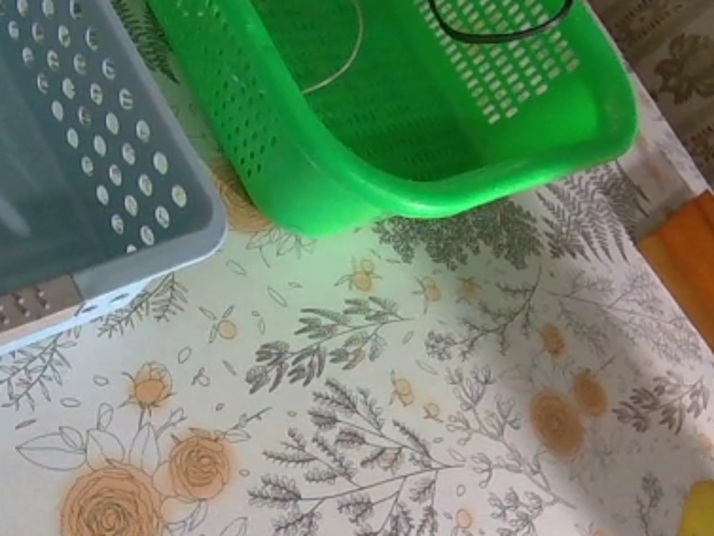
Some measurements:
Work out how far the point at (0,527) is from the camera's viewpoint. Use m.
0.250m

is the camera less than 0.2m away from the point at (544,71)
no

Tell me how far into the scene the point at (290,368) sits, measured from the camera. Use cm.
34.9cm

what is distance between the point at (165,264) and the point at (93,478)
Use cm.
9.8cm

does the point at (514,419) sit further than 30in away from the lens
no

